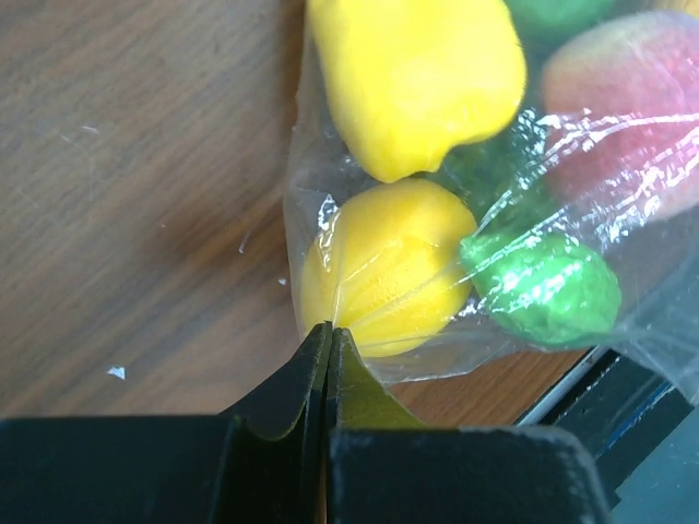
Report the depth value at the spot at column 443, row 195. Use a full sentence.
The camera depth at the spot at column 443, row 195 is 15.2 cm.
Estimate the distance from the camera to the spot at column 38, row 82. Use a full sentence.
The estimated depth of the spot at column 38, row 82 from the camera is 15.9 cm.
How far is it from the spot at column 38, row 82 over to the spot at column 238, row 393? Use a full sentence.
Measured point to point, the spot at column 38, row 82 and the spot at column 238, row 393 are 16.1 cm apart.
